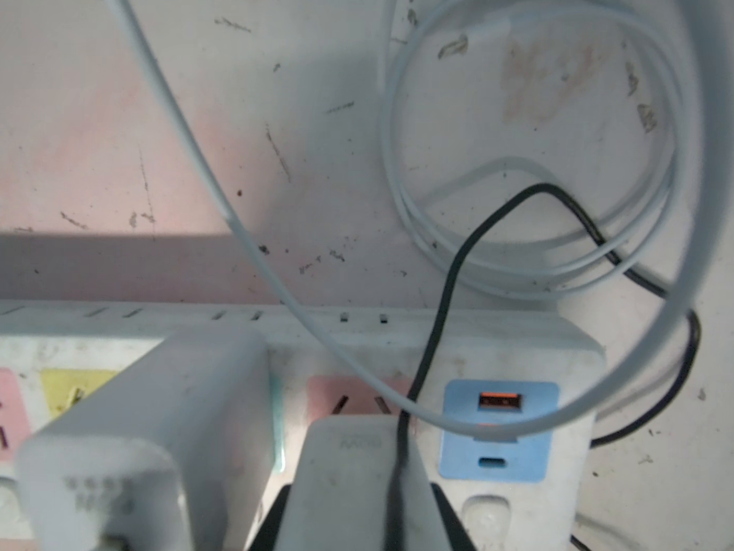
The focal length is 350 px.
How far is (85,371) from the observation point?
10.6cm

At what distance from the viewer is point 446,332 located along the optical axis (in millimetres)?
111

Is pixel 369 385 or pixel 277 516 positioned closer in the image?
pixel 277 516

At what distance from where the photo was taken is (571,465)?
113 mm

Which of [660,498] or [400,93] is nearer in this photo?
[400,93]

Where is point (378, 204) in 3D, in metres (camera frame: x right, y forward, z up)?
(0.004, 0.126, 0.023)

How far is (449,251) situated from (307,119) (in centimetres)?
6.5

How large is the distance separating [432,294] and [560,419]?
0.178ft

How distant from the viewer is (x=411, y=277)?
0.430ft

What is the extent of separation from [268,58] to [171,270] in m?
0.077

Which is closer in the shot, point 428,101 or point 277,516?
point 277,516

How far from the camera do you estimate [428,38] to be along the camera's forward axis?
0.380 feet

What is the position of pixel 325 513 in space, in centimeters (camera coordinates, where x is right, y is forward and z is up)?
(-0.8, 6.3, -4.1)

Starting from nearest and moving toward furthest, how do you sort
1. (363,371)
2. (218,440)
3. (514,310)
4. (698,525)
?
(218,440), (363,371), (514,310), (698,525)

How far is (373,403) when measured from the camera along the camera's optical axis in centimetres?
11.2

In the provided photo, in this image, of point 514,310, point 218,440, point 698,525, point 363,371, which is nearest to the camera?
point 218,440

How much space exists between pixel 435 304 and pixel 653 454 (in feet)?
0.362

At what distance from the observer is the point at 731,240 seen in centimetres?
12.9

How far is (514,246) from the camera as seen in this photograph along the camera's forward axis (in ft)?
0.424

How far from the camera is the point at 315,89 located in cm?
11.8

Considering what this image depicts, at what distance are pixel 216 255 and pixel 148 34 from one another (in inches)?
2.68

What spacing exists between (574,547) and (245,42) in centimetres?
23.0

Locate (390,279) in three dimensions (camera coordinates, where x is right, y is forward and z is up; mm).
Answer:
(9, 131, -2)
